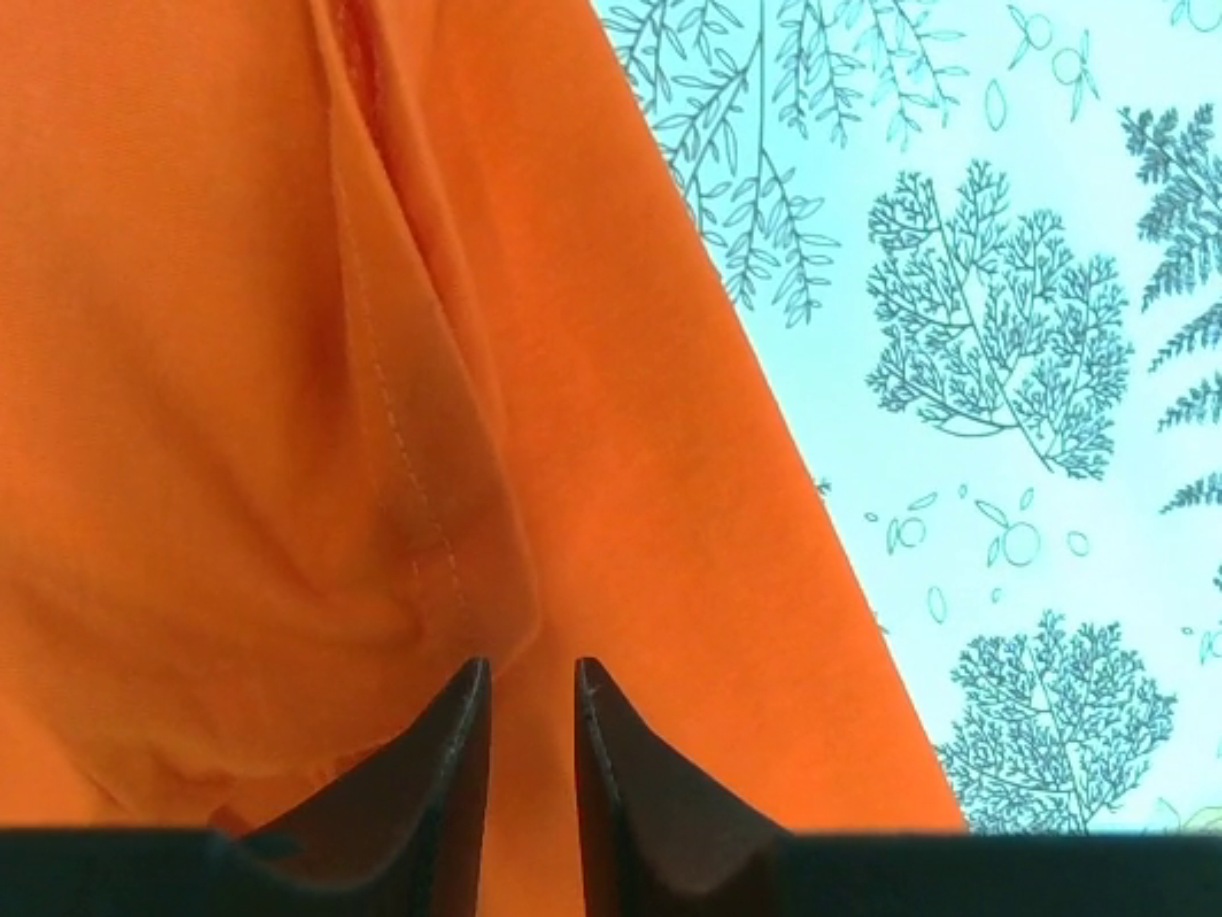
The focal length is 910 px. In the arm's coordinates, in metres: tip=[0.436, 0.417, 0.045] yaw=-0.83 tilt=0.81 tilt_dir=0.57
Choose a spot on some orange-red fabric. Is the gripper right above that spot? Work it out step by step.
Orange-red fabric: at (279, 357)
Where the gripper would land: (515, 659)
Error right in the picture ≈ -0.041 m
Error up in the picture ≈ 0.053 m
Picture right, in the arm's axes = (cos(yaw), sin(yaw)) = (cos(-0.83), sin(-0.83)) = (0.675, -0.738)
Picture up, in the arm's axes = (-sin(yaw), cos(yaw)) = (0.738, 0.675)
Move = error right × picture right + error up × picture up = -0.041 × (0.675, -0.738) + 0.053 × (0.738, 0.675) = (0.011, 0.066) m
Goal = tip + move = (0.436, 0.417) + (0.011, 0.066) = (0.447, 0.483) m
Length of the move = √(0.011² + 0.066²) = 0.067 m
Lined up (within 0.02 m)? 0.067 ≥ 0.02, so no
